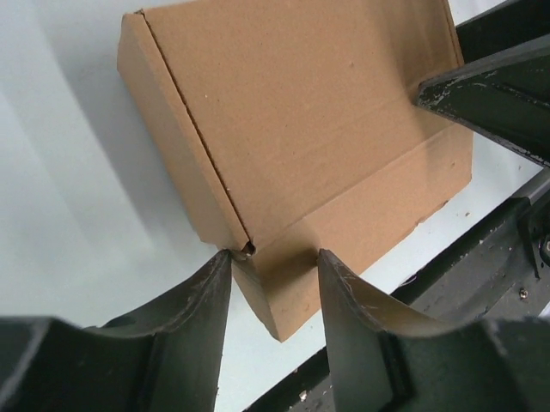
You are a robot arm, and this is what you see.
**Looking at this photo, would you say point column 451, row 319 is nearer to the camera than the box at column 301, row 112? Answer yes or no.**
no

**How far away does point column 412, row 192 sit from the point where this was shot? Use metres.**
Somewhere near 0.187 metres.

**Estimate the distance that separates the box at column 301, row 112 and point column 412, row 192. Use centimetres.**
Approximately 8.5 centimetres.

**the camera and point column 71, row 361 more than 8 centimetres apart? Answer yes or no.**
no

